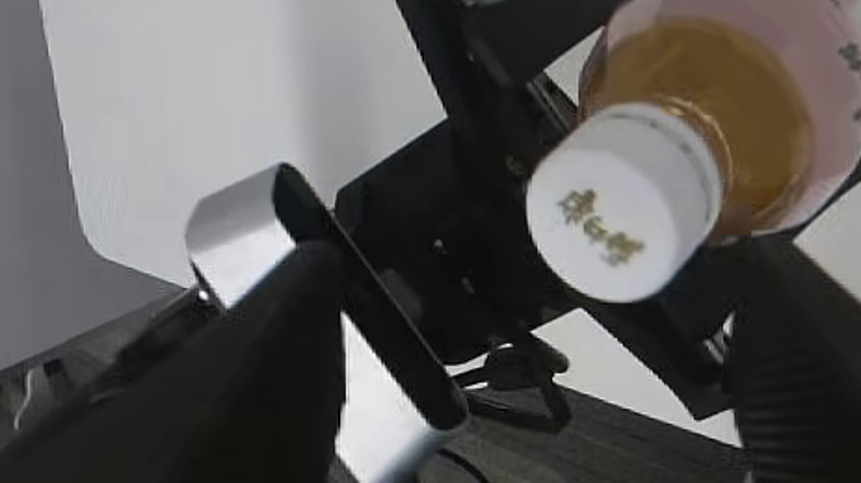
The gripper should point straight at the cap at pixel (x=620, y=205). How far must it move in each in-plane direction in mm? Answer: right by 12 millimetres, up by 8 millimetres
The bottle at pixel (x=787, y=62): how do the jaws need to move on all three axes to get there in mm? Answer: right by 43 millimetres, up by 16 millimetres, forward by 44 millimetres
